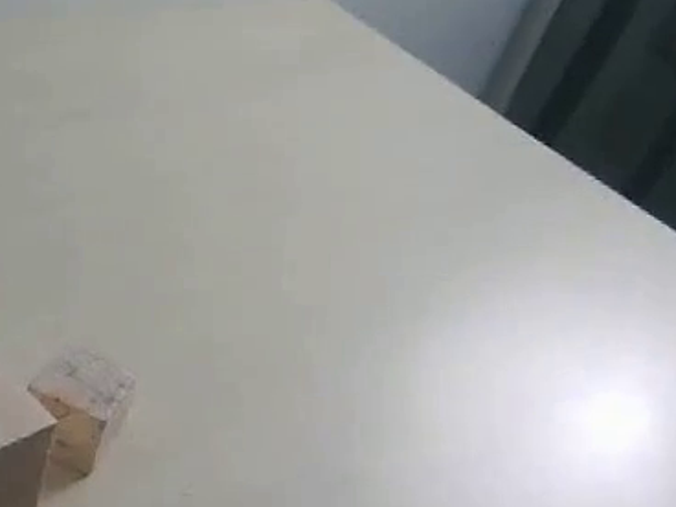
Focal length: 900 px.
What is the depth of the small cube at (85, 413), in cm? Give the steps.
Physical span ≈ 4.4 cm
Opposite edges: (33, 379), (115, 433)
Apparent span = √((115 - 33)² + (433 - 379)²) = 98 px
Depth = focal length × physical span / apparent span = 900 × 4.4 / 98 = 40.4 cm
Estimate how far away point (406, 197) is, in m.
0.751
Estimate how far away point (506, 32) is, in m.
1.452
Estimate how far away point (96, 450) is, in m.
0.423
